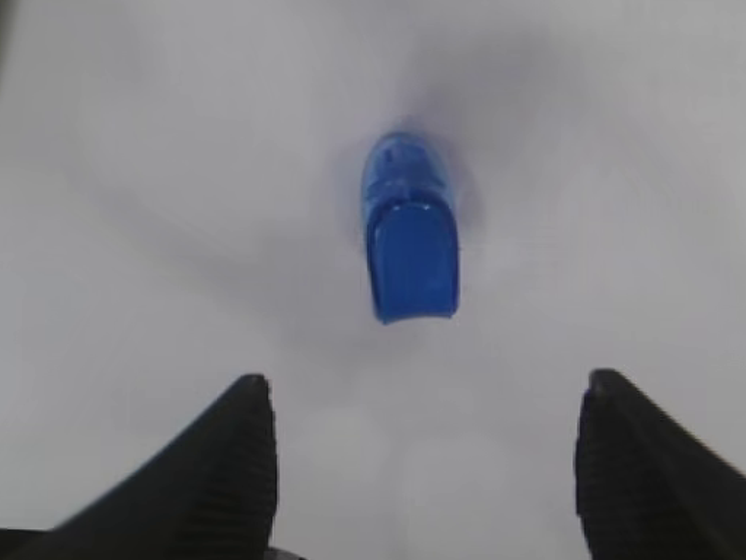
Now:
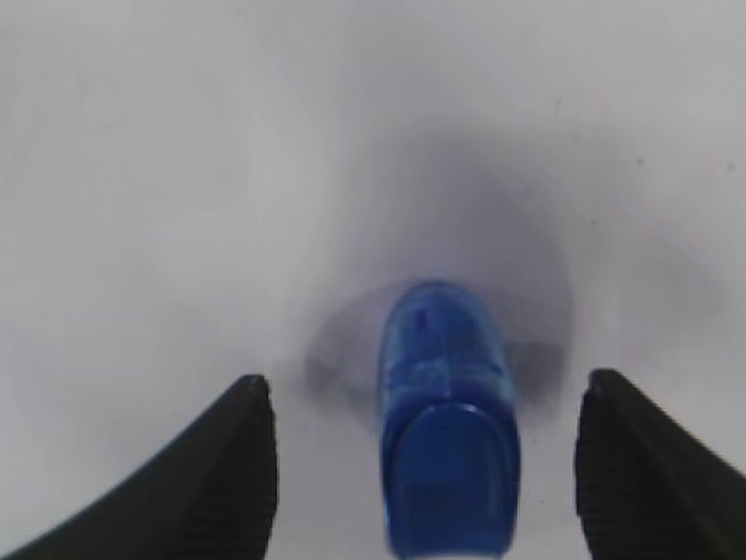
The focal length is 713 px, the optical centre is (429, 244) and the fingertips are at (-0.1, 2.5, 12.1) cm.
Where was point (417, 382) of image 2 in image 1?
[386, 192]
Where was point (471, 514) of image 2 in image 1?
[429, 283]
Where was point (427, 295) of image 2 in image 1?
[392, 141]
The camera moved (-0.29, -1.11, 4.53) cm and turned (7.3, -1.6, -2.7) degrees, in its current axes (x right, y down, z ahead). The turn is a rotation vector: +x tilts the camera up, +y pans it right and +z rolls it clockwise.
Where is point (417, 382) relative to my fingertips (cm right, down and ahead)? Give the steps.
In image 1: (386, 192)
Lens distortion: small
With the camera's turn undone = (386, 192) rotated by (-7.3, 1.6, 2.7) degrees = (406, 281)
Disparity in y = 281 - 382 = -101 px
Pixels from centre = 281 - 244 = 37 px
Depth = (focal length * move down - pixels from centre * move ahead) / disparity = (713 * (-1.11) - 37 * 4.53) / (-101) = (-791.43 - 167.61) / (-101) = -959.04 / (-101) = 9.5 cm
Right of the camera = (x - centre x) * depth / focal length = (417 - 429) * 9.5 / 713 = -0.2 cm
Down from the camera = (y - centre y) * depth / focal length = (382 - 244) * 9.5 / 713 = 1.8 cm
From the fingertips = (right, down, depth) - fingertips = (-0.2, 1.8, 9.5) - (-0.1, 2.5, 12.1) = (-0.1, -0.7, -2.6) cm
Between the fingers? maybe
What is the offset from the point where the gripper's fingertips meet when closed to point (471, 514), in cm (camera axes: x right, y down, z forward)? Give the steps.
In image 1: (429, 283)
Lens distortion: small
With the camera's turn undone = (429, 283) rotated by (-7.3, 1.6, 2.7) degrees = (445, 376)
Disparity in y = 376 - 514 = -138 px
Pixels from centre = 376 - 244 = 132 px
Depth = (focal length * move down - pixels from centre * move ahead) / disparity = (713 * (-1.11) - 132 * 4.53) / (-138) = (-791.43 - 597.96) / (-138) = -1389.39 / (-138) = 10.1 cm
Right of the camera = (x - centre x) * depth / focal length = (471 - 429) * 10.1 / 713 = 0.6 cm
Down from the camera = (y - centre y) * depth / focal length = (514 - 244) * 10.1 / 713 = 3.8 cm
From the fingertips = (right, down, depth) - fingertips = (0.6, 3.8, 10.1) - (-0.1, 2.5, 12.1) = (0.7, 1.3, -2.0) cm
Between the fingers? yes
